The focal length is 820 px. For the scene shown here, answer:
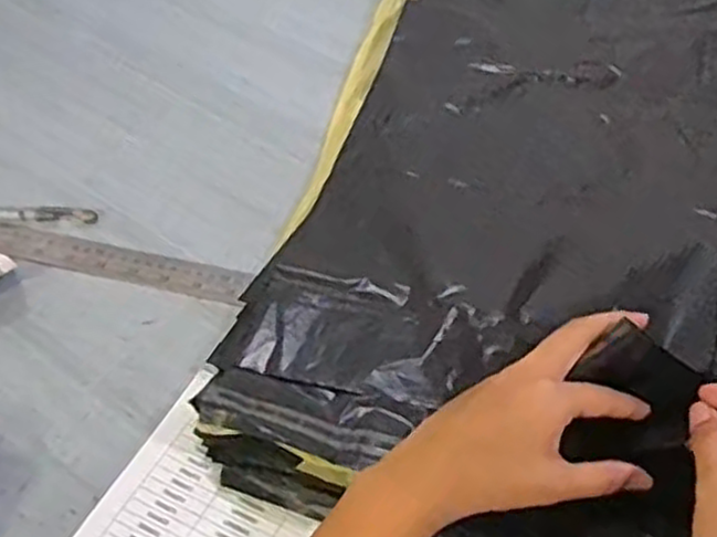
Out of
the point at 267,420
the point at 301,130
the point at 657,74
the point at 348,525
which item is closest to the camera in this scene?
the point at 348,525

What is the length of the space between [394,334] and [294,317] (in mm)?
66

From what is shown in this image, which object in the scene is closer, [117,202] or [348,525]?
[348,525]

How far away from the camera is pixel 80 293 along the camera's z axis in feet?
1.971

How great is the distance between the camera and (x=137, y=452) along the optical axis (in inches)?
20.00

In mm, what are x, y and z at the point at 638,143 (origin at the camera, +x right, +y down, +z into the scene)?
(204, -91, 588)

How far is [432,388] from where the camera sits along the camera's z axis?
0.469 meters

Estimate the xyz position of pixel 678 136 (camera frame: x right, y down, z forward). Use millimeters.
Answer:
(234, -96, 588)

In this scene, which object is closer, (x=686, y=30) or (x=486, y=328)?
(x=486, y=328)

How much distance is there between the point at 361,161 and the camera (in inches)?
23.97

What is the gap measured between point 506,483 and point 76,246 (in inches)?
15.47

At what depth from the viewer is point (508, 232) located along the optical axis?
540 millimetres

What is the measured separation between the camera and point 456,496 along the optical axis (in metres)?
0.378

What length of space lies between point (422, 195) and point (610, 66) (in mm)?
208

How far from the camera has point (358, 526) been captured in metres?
0.375

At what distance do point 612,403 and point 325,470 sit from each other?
16.3 centimetres

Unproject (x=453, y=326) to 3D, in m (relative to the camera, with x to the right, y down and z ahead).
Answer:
(0.058, 0.036, 0.491)

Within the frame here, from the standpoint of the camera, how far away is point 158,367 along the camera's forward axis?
21.70 inches

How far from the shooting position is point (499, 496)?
0.380 meters

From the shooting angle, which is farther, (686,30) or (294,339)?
(686,30)

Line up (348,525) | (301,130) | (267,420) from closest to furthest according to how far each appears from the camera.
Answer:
(348,525) < (267,420) < (301,130)

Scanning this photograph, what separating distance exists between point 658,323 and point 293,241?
258 millimetres

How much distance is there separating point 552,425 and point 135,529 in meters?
0.251
